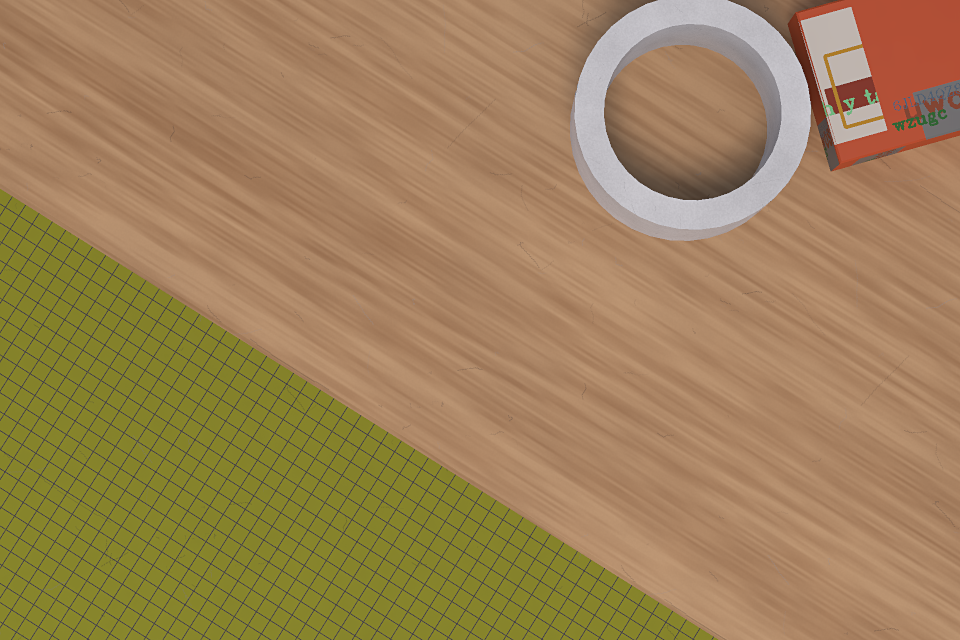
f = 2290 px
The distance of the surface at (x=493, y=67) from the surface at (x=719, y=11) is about 10.9 centimeters.
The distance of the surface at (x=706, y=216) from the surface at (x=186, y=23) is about 25.1 centimeters.
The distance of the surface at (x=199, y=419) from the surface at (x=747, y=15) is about 82.5 centimeters.
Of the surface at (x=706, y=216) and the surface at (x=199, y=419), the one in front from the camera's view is the surface at (x=706, y=216).
